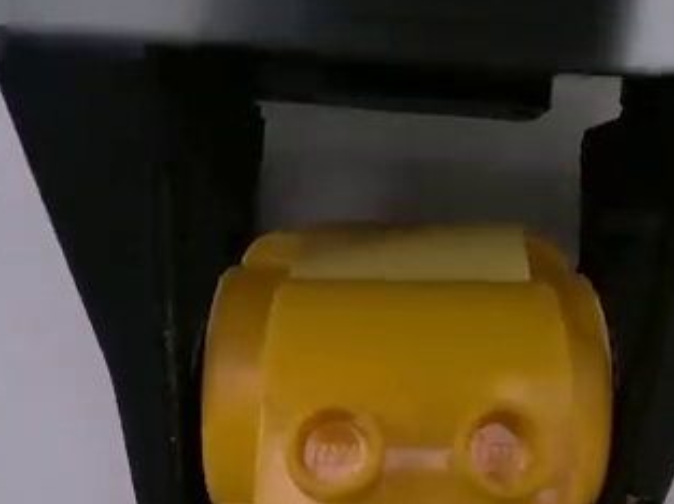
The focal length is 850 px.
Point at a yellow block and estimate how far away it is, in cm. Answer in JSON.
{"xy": [408, 382], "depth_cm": 9.0}
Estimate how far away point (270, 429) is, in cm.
8.9
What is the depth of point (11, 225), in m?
0.16
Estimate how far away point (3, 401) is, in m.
0.14
